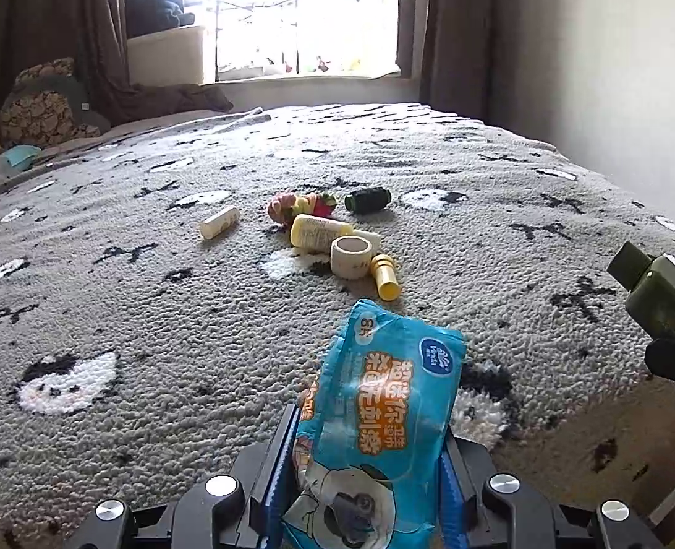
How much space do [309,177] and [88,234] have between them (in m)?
0.333

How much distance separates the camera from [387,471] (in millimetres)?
88

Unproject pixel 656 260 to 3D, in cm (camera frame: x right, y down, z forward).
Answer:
(14.7, -1.1, 13.1)

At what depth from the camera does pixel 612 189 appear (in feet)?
1.910

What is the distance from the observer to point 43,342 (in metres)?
0.248

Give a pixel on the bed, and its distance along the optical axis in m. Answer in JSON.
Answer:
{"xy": [117, 302], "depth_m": 0.295}

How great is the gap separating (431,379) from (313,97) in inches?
71.36

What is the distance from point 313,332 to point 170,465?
0.129 meters

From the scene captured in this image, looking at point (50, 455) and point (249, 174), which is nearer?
point (50, 455)

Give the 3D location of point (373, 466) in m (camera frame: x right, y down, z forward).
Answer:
(0.009, 0.049, 0.089)

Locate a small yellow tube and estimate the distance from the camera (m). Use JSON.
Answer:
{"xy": [386, 278], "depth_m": 0.291}

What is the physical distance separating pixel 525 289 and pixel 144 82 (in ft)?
5.916

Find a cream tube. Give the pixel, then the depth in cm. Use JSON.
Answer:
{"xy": [219, 222], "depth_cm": 40.1}

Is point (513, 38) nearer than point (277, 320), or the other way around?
point (277, 320)

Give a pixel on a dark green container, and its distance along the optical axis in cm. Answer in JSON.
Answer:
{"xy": [368, 198], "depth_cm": 43.2}

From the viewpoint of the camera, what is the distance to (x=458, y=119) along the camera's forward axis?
105.5 cm

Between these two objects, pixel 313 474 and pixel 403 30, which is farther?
pixel 403 30

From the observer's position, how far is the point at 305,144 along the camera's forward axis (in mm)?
728

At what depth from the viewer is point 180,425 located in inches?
7.53

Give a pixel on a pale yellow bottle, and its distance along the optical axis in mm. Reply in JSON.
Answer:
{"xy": [318, 230], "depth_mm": 345}

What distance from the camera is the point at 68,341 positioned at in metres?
0.250

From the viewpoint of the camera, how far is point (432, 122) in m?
0.962
